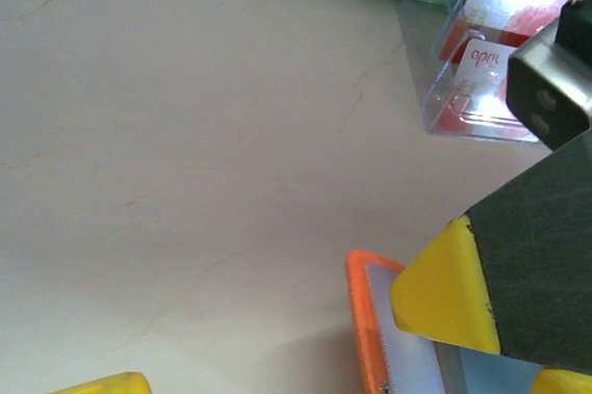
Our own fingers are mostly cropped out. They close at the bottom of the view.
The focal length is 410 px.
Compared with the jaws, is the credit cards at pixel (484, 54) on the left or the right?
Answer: Right.
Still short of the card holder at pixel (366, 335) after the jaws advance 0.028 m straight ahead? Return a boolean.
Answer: True
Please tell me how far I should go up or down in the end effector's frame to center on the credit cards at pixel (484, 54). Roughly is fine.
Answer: 7 cm up.
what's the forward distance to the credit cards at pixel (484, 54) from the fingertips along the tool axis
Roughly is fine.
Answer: ~18 cm.
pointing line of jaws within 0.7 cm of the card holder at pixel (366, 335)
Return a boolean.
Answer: False
